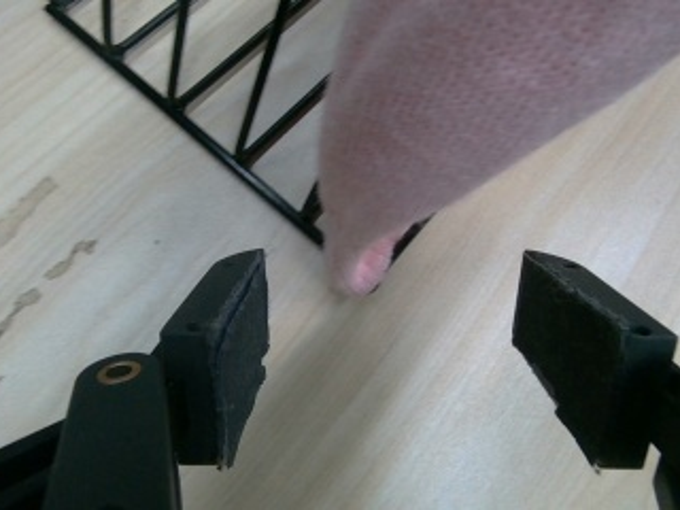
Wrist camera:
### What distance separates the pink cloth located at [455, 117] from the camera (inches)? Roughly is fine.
3 in.

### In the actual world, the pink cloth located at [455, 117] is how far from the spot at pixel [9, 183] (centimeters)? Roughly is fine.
16 cm.

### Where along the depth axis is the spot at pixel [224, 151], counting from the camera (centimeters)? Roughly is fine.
17 cm.

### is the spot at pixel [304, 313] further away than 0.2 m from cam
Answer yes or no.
No.

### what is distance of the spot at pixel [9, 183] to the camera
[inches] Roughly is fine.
6 in.

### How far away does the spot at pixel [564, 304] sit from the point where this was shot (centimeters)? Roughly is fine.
8 cm.

